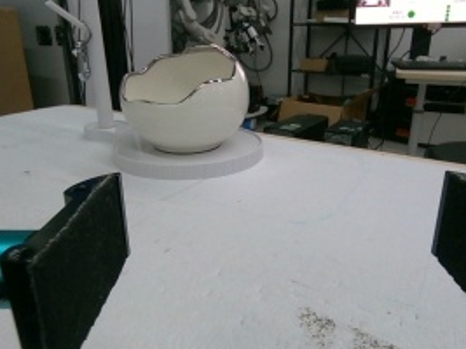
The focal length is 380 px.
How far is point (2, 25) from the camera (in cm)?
182.3
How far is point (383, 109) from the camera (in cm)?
259.2
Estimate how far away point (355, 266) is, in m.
0.227
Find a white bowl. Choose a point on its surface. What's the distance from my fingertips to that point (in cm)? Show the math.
Where the fingertips would meet: at (270, 199), depth ≈ 11.2 cm
White bowl: at (198, 91), depth ≈ 34.4 cm
Forward = object depth - fingertip depth = 34.4 - 11.2 = 23.2 cm
Right of the fingertips ≈ -4.7 cm
Down from the fingertips ≈ -8.4 cm
Straight-line distance = sqrt(forward^2 + right^2 + down^2) = sqrt(23.2^2 + (-4.7)^2 + (-8.4)^2) = 25.1 cm
